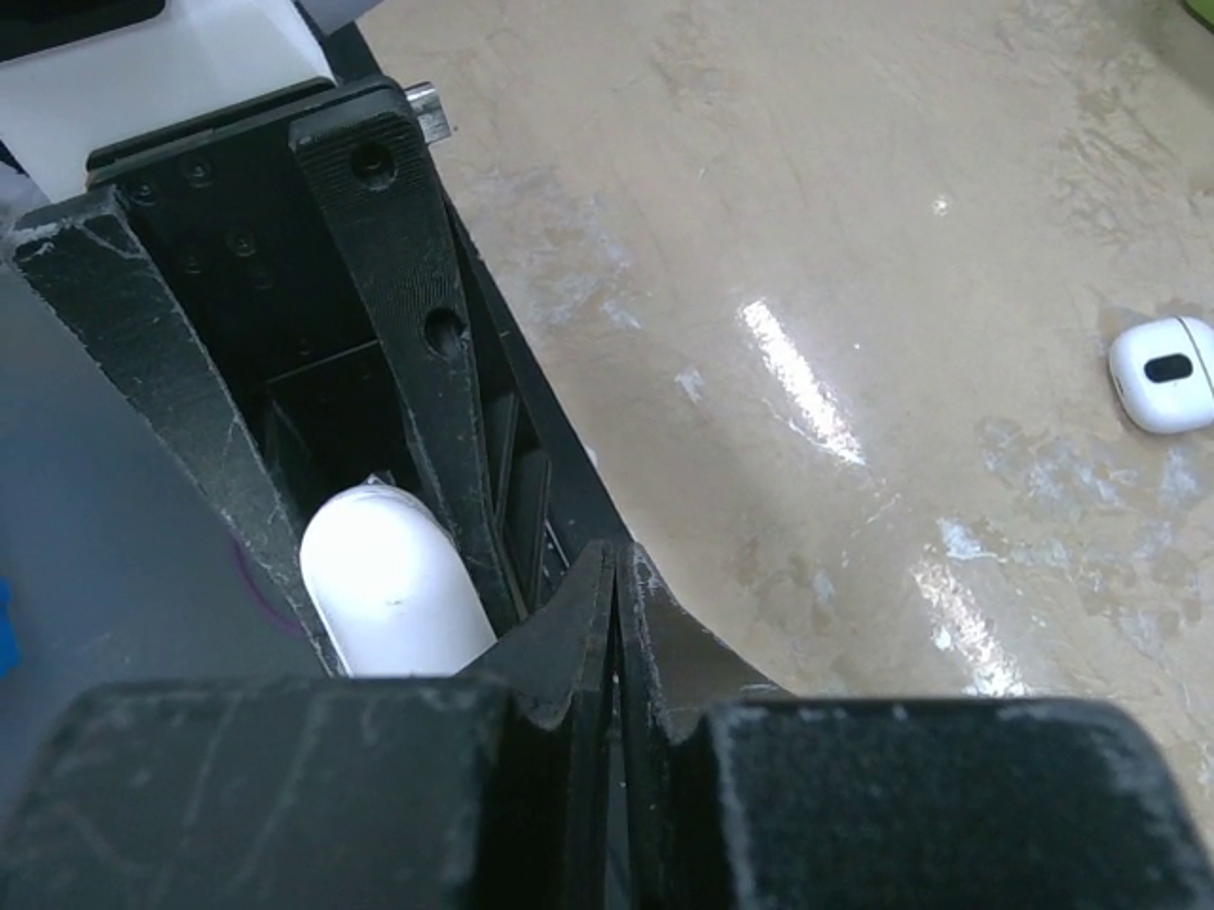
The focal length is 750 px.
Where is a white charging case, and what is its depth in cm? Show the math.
Position in the image: (1161, 361)
Edge pixels: (1161, 321), (1161, 433)
Apparent size = 433 - 321 = 112 px
Real size: about 5.2 cm
Distance = focal length * real size / apparent size = 750 * 5.2 / 112 = 34.8 cm
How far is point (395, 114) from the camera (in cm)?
12.9
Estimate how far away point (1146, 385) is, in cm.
33.6
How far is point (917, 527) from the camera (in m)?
0.366
